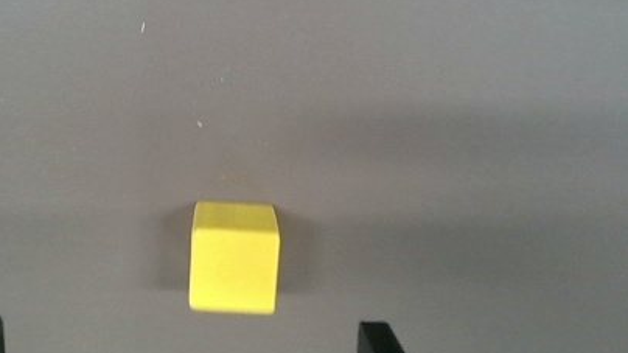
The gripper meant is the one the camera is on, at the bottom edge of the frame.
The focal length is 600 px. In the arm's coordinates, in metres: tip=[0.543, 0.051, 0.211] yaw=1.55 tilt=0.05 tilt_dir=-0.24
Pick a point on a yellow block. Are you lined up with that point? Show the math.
Yellow block: at (233, 235)
Spot straight below the gripper: (209, 156)
Offset right in the image ≈ 0.014 m
Offset up in the image ≈ -0.034 m
Image right, in the arm's axes = (cos(yaw), sin(yaw)) = (cos(1.55), sin(1.55)) = (0.021, 1.000)
Image up, in the arm's axes = (-sin(yaw), cos(yaw)) = (-1.000, 0.021)
Move = offset right × image right + offset up × image up = 0.014 × (0.021, 1.000) + (-0.034) × (-1.000, 0.021) = (0.034, 0.013) m
Target = tip + move = (0.543, 0.051) + (0.034, 0.013) = (0.577, 0.064) m
Distance to move = √(0.034² + 0.013²) = 0.036 m
Lined up (within 0.02 m)? 0.036 ≥ 0.02, so no
